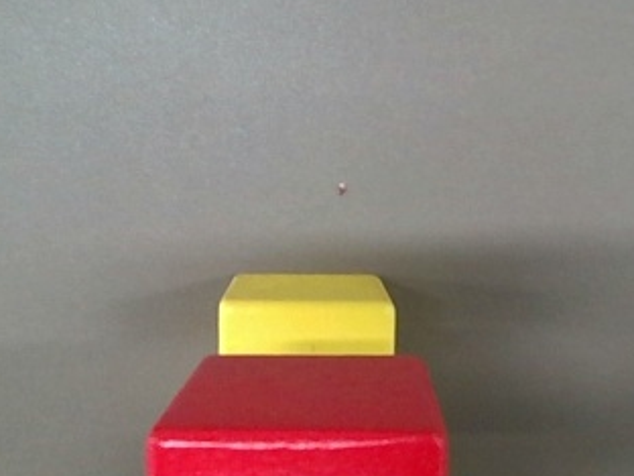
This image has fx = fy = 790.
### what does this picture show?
a red block in front of a yellow block, both at the bottom of the view against a plain grey surface with a tiny speck on it.

### How far apart, point to point, are the yellow cube at 305,316 and pixel 456,60? (in centimetres) Just the number.
10.3

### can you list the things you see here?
a red block, a yellow block and a tiny reddish-brown speck.

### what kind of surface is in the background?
a plain, smooth grey surface

### Need depth of pixel 456,60 from the camera. (in centimetres) Just the number.
26.1

### I want to know how far the yellow cube at 305,316 is from the camera. (in centimetres) Just the number.
22.1

### depth from camera for pixel 598,202
(in centimetres) Just the number.
26.7

